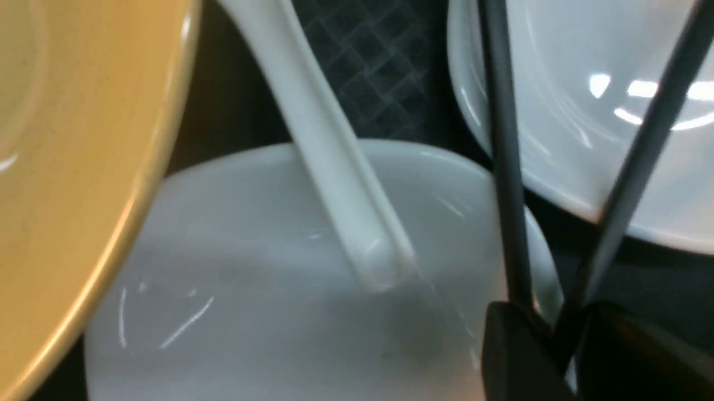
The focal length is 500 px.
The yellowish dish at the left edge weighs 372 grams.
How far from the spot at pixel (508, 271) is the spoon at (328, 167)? 0.053 m
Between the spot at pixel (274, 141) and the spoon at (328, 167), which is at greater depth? the spot at pixel (274, 141)
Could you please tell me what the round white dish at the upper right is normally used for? Holding or serving food
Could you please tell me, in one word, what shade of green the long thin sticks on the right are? Black
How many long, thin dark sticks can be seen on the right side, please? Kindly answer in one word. Two
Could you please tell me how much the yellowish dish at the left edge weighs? The yellowish dish weighs 372 grams.
